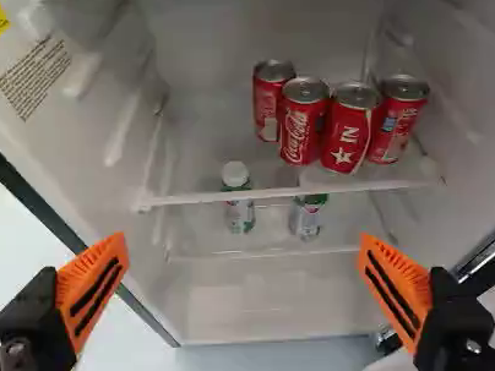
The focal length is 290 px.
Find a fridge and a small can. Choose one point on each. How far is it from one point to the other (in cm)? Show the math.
Fridge: at (80, 20), depth ≈ 27.1 cm
Small can: at (306, 93), depth ≈ 33.8 cm
Offset in the image plane ≈ 23.1 cm
Depth offset = 33.8 - 27.1 = 6.7 cm
Straight-line distance = sqrt(offset in the image plane^2 + depth offset^2) = sqrt(23.1^2 + 6.7^2) = 24.1 cm
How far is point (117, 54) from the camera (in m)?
0.345
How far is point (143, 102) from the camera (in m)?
0.426
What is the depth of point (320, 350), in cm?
58.7
